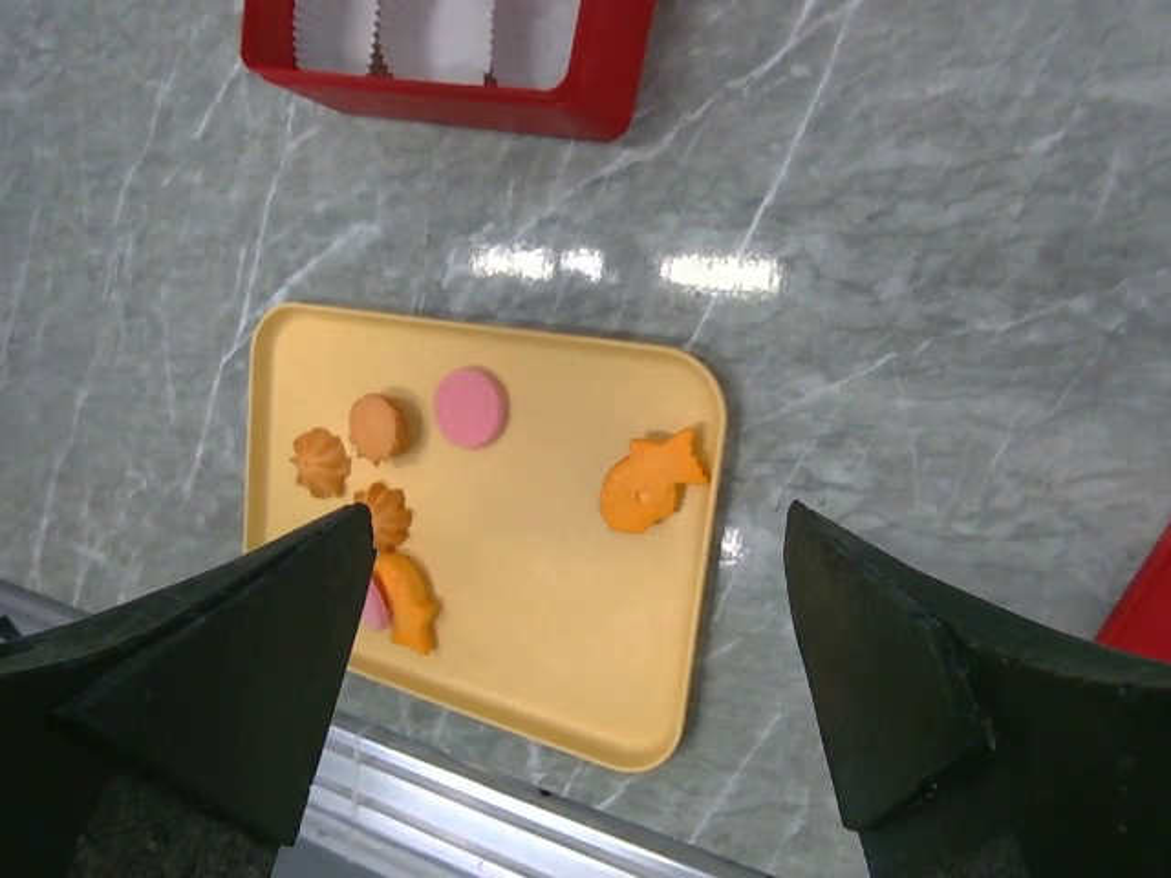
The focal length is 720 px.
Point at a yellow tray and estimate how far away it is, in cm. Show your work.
Pixel: (549, 622)
Edge pixels: (449, 708), (496, 327)
Apparent size = sqrt((496 - 449)**2 + (708 - 327)**2) = 384 px
Physical size ~ 22.2 cm
Distance from the camera = focal length * physical size / apparent size = 720 * 22.2 / 384 = 41.6 cm
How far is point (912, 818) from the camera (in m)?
0.09
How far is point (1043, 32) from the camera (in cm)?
28.3
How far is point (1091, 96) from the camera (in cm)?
27.8
